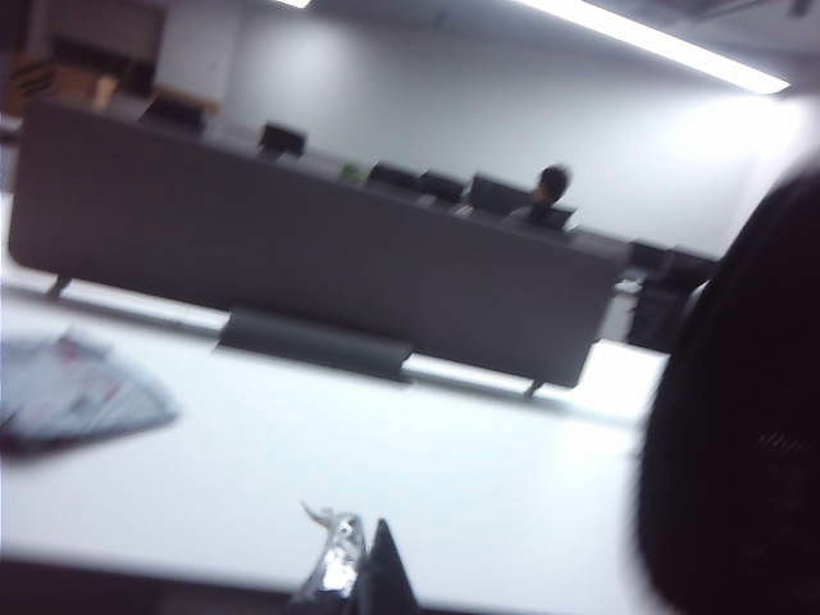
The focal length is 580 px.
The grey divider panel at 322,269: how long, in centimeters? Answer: My estimate is 123.2 centimeters.
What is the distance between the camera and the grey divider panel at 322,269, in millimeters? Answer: The grey divider panel at 322,269 sits about 1212 millimeters away.
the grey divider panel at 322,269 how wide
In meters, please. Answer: Probably around 0.295 meters.
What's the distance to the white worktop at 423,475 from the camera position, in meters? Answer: Depth: 0.832 meters.
